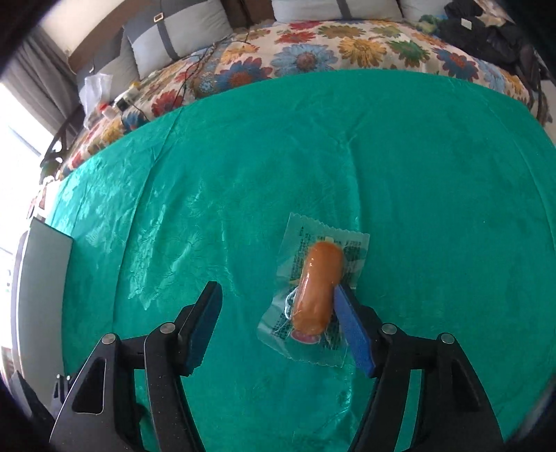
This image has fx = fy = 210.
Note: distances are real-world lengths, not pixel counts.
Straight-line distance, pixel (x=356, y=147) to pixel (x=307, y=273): 11.9 cm.
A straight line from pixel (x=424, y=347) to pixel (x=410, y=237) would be 8.7 cm long.
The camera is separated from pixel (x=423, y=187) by 13.8 cm.
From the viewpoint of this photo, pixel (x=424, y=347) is 6.1 cm away.
